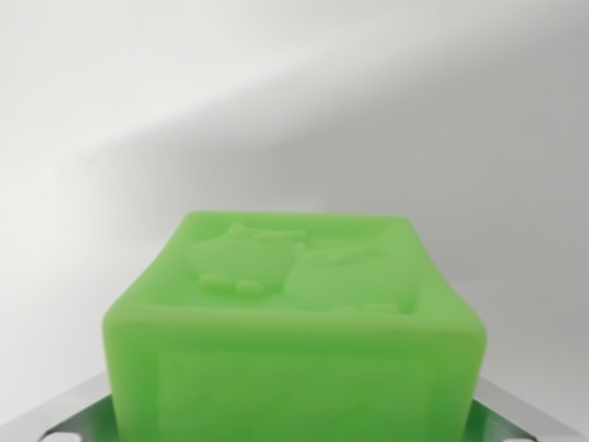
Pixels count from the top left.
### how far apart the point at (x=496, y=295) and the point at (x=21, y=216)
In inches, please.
6.7 in

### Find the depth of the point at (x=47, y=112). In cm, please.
15.2 cm

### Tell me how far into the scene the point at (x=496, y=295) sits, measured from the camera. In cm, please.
17.2 cm

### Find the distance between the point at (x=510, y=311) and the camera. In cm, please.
17.4 cm

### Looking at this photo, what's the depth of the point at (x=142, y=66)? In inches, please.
5.8 in

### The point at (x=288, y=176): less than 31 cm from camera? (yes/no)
yes

